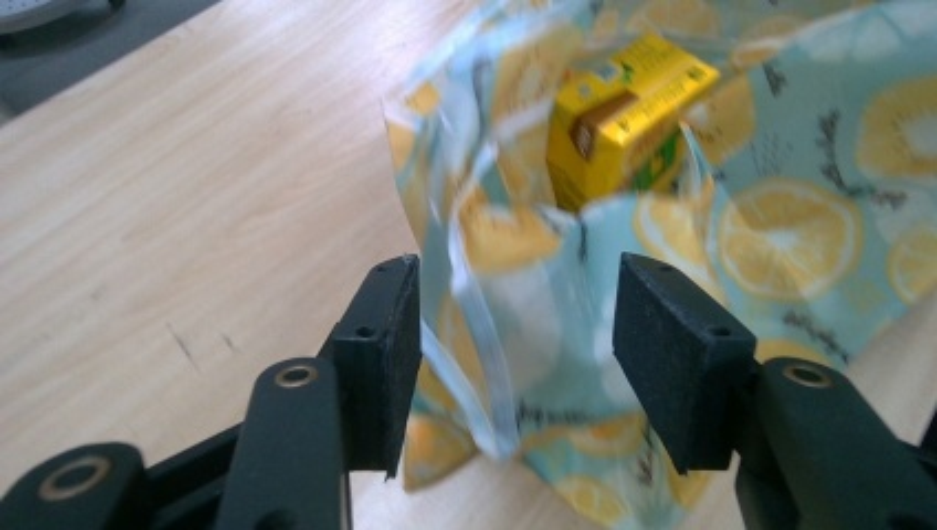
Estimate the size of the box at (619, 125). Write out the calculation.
Actual size ≈ 7.7 cm
Edges: (587, 201), (657, 39)
Size in the image = √((657 − 587)² + (201 − 39)²) = 176 px
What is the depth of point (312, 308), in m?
0.282
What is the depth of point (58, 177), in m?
0.349
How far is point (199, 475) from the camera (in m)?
0.064
